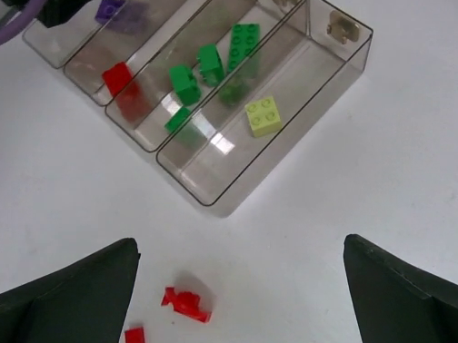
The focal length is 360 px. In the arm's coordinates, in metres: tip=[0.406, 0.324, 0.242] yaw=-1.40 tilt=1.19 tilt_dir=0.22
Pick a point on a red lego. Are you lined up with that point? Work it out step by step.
Red lego: at (184, 303)
Going straight down, the gripper lands at: (279, 284)
Gap right in the picture: about -0.087 m
Gap up in the picture: about -0.017 m
Picture right, in the arm's axes = (cos(yaw), sin(yaw)) = (cos(-1.40), sin(-1.40)) = (0.170, -0.985)
Picture up, in the arm's axes = (-sin(yaw), cos(yaw)) = (0.985, 0.170)
Move = gap right * picture right + gap up * picture up = -0.087 * (0.170, -0.985) + (-0.017) * (0.985, 0.170) = (-0.032, 0.083) m
Goal = tip + move = (0.406, 0.324) + (-0.032, 0.083) = (0.374, 0.407) m
Length of the move = sqrt((-0.032)^2 + 0.083^2) = 0.089 m
Lined up (within 0.02 m)? 0.089 >= 0.02, so no
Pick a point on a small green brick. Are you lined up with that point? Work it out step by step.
Small green brick: at (184, 85)
Going straight down, the gripper lands at: (279, 284)
Gap right in the picture: about -0.089 m
Gap up in the picture: about 0.205 m
Picture right, in the arm's axes = (cos(yaw), sin(yaw)) = (cos(-1.40), sin(-1.40)) = (0.170, -0.985)
Picture up, in the arm's axes = (-sin(yaw), cos(yaw)) = (0.985, 0.170)
Move = gap right * picture right + gap up * picture up = -0.089 * (0.170, -0.985) + 0.205 * (0.985, 0.170) = (0.187, 0.123) m
Goal = tip + move = (0.406, 0.324) + (0.187, 0.123) = (0.593, 0.447) m
Length of the move = sqrt(0.187^2 + 0.123^2) = 0.224 m
Lined up (within 0.02 m)? 0.224 >= 0.02, so no
